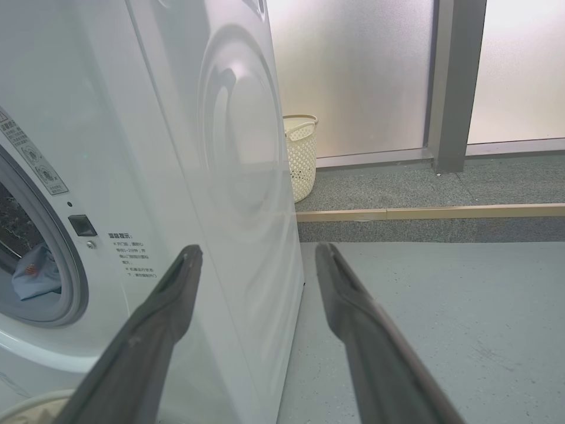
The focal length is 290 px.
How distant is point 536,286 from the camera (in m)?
0.753

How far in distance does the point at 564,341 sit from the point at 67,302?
91.0cm

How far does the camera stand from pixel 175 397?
0.368m

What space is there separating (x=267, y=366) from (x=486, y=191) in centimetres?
85.3

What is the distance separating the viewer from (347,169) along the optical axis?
1.194 m

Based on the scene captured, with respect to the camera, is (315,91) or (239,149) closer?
(239,149)

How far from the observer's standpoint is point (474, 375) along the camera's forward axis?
58.4cm

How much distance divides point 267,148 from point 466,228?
72.9cm

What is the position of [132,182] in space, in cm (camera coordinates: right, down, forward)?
(-11.0, -2.1, 20.3)

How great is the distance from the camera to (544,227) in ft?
2.821

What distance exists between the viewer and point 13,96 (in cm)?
18.4

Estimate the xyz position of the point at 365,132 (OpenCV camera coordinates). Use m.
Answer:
(0.320, -0.310, 1.157)

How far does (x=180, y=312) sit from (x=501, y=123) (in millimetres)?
1317

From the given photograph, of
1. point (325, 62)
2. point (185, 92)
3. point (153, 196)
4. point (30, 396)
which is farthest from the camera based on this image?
point (325, 62)

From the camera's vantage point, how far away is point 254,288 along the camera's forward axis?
0.429 m

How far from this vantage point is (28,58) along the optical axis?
0.551 ft

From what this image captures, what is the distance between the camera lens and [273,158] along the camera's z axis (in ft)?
1.768

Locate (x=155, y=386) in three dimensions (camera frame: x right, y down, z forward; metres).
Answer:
(-0.030, 0.041, 0.065)

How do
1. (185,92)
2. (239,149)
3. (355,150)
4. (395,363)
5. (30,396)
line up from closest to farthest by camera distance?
(395,363), (185,92), (239,149), (30,396), (355,150)

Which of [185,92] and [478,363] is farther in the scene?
[478,363]

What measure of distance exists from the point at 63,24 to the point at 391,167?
1134 millimetres

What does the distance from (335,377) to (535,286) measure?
56.2 centimetres

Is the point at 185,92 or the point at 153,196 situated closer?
the point at 153,196
